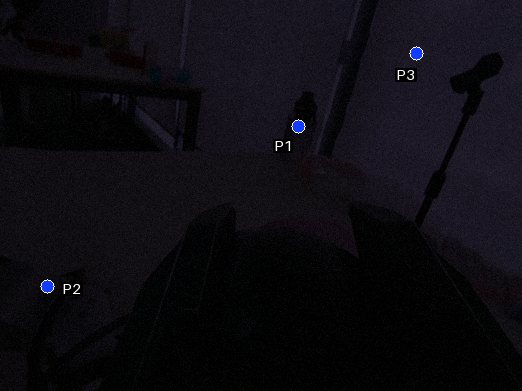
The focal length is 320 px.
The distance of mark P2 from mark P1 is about 0.770 m.
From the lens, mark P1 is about 0.917 m away.
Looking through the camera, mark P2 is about 0.257 m away.
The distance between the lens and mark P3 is 0.888 m.
